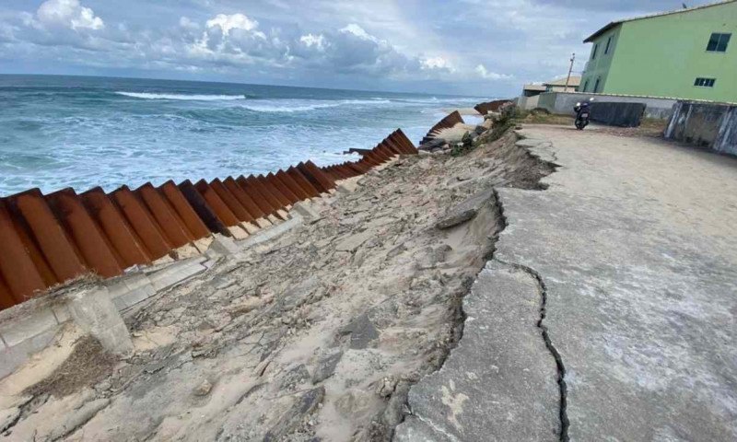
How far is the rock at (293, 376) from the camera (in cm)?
227.0
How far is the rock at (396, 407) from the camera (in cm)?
168.7
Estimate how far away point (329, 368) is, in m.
2.266
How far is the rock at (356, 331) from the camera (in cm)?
254.1
